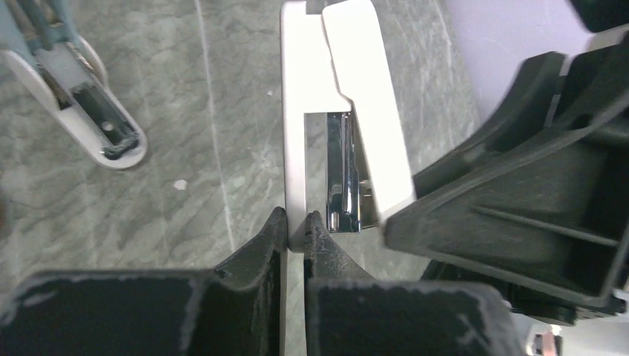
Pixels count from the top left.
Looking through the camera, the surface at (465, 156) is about 15.6cm away.
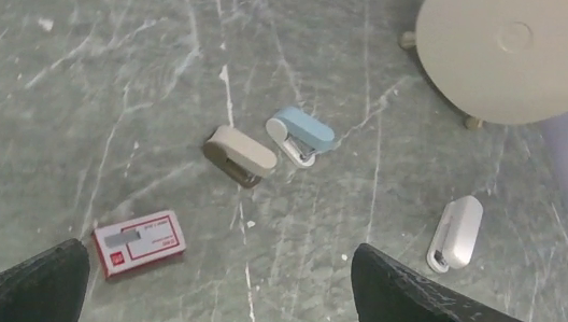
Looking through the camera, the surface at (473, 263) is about 60.0cm away.
